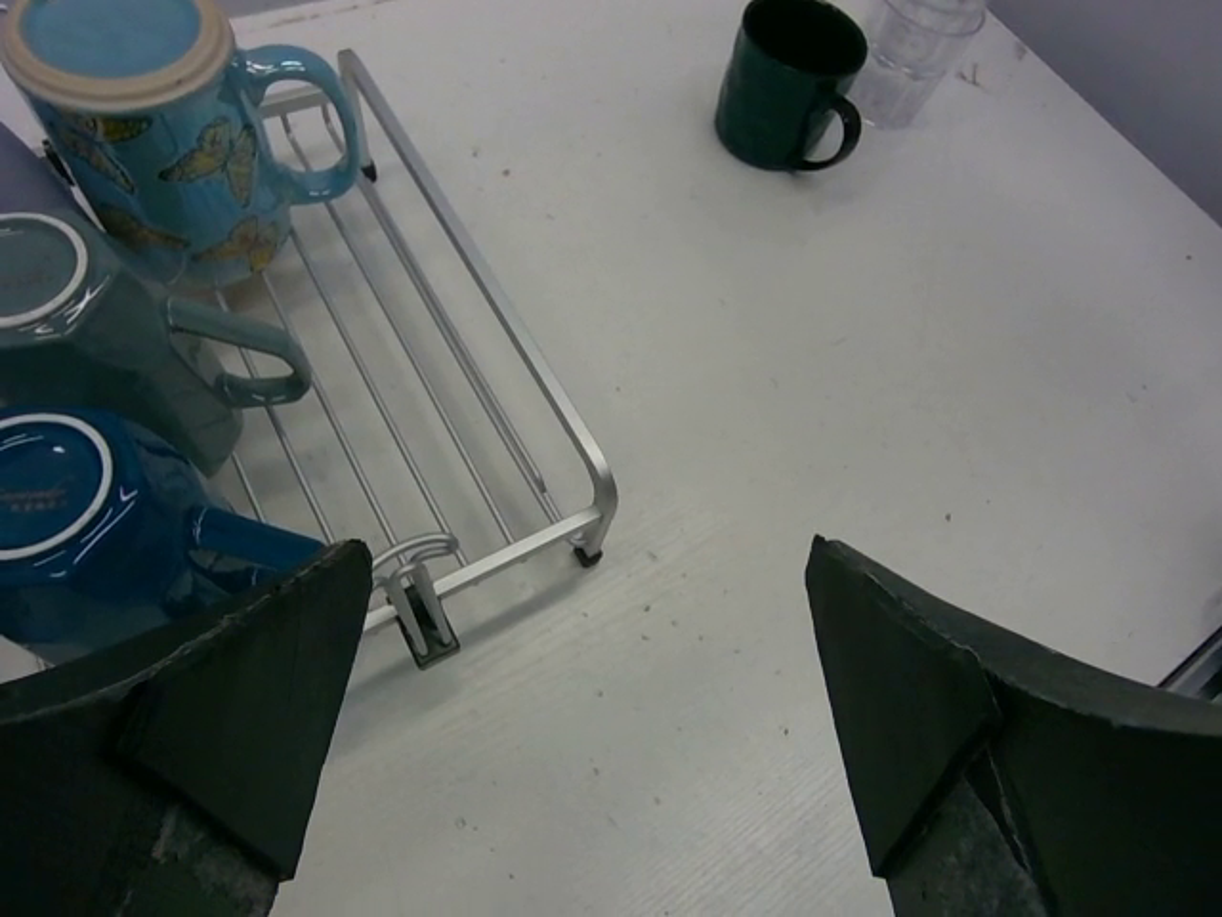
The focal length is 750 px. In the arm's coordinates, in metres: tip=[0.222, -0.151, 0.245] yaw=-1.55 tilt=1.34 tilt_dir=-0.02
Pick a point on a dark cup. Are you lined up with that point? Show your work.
Dark cup: at (770, 77)
Where the gripper would land if lowered straight down: (521, 750)
Offset right in the picture ≈ 0.133 m
Offset up in the picture ≈ 0.404 m
Picture right, in the arm's axes = (cos(yaw), sin(yaw)) = (cos(-1.55), sin(-1.55)) = (0.021, -1.000)
Picture up, in the arm's axes = (-sin(yaw), cos(yaw)) = (1.000, 0.021)
Move = offset right · picture right + offset up · picture up = 0.133 · (0.021, -1.000) + 0.404 · (1.000, 0.021) = (0.407, -0.125) m
New position = tip + move = (0.222, -0.151) + (0.407, -0.125) = (0.629, -0.276) m
Length of the move = √(0.407² + (-0.125)²) = 0.426 m
Lined up (within 0.02 m)? 0.426 ≥ 0.02, so no
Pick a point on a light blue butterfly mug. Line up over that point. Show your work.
Light blue butterfly mug: at (142, 90)
Where the gripper would land if lowered straight down: (521, 750)
Offset right in the picture ≈ -0.165 m
Offset up in the picture ≈ 0.209 m
Picture right, in the arm's axes = (cos(yaw), sin(yaw)) = (cos(-1.55), sin(-1.55)) = (0.021, -1.000)
Picture up, in the arm's axes = (-sin(yaw), cos(yaw)) = (1.000, 0.021)
Move = offset right · picture right + offset up · picture up = -0.165 · (0.021, -1.000) + 0.209 · (1.000, 0.021) = (0.206, 0.169) m
New position = tip + move = (0.222, -0.151) + (0.206, 0.169) = (0.428, 0.018) m
Length of the move = √(0.206² + 0.169²) = 0.266 m
Already lined up (within 0.02 m)? 0.266 ≥ 0.02, so no
